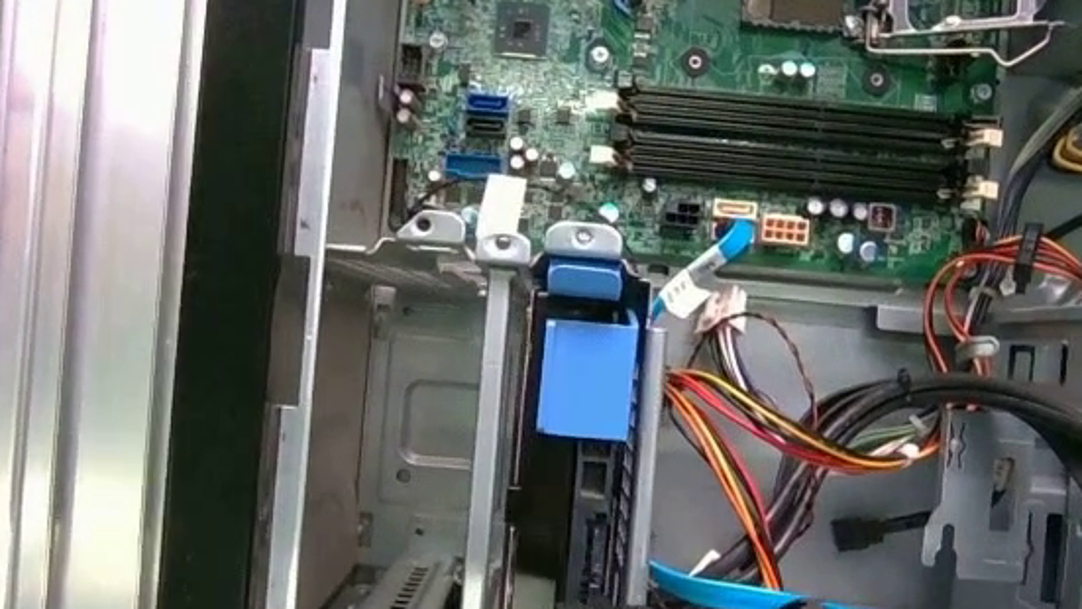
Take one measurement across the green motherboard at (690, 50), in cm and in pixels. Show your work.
True size ~ 24.3 cm
Endpoints: (404, 30), (994, 72)
Size in the image = sqrt((994 - 404)**2 + (72 - 30)**2) = 591 px
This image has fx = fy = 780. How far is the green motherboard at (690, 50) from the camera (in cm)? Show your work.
Distance from the camera = focal length * true size / size in the image = 780 * 24.3 / 591 = 32.1 cm
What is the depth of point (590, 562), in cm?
18.2
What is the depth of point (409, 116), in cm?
30.9
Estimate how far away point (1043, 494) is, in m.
0.325
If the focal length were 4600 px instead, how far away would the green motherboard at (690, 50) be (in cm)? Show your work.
Distance from the camera = focal length * true size / size in the image = 4600 * 24.3 / 591 = 189.1 cm
